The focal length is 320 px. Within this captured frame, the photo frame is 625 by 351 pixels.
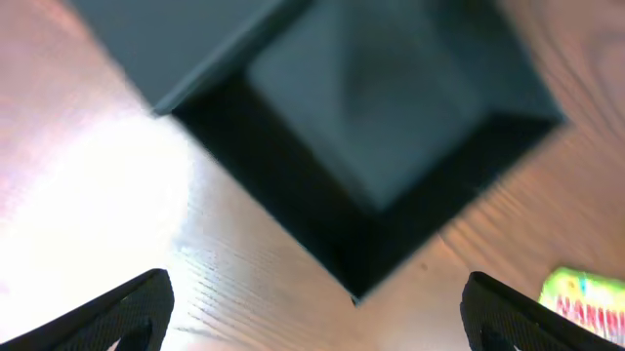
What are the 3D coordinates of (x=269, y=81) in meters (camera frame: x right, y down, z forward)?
(-0.037, -0.076, 0.255)

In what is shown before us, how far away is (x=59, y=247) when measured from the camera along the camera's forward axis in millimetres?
265

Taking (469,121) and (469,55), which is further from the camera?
(469,121)

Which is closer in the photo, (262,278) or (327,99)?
(327,99)

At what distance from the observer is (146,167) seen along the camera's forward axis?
259 millimetres

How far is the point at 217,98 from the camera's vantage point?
0.830 feet

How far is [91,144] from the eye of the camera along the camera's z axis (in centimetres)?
24.9

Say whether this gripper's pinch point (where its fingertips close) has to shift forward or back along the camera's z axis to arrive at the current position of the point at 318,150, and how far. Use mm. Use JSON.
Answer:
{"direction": "forward", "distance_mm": 179}

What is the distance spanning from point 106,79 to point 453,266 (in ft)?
1.16

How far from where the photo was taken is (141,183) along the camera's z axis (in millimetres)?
261

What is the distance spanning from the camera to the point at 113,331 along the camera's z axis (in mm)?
70

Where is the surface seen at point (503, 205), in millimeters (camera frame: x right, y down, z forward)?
(188, 29, 314)

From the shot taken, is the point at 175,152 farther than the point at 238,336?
No

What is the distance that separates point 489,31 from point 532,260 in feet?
0.80

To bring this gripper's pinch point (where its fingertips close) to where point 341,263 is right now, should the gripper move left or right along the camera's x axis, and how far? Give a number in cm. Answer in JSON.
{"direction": "right", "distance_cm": 2.4}

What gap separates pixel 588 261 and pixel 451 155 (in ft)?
0.73

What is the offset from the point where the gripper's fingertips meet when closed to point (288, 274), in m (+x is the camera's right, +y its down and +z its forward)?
(-0.024, 0.060, 0.205)

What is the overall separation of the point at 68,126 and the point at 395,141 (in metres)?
0.27

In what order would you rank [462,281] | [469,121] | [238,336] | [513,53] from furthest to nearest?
[462,281], [238,336], [469,121], [513,53]

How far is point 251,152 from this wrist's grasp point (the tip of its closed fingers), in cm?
18.6

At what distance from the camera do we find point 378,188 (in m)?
0.29

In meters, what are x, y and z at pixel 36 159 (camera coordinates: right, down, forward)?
(-0.218, -0.013, 0.246)

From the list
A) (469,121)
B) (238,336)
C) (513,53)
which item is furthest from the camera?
(238,336)

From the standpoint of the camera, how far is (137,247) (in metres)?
0.27

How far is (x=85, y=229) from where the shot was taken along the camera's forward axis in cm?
26.4

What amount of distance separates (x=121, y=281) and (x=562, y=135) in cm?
43.4

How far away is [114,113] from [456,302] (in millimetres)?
370
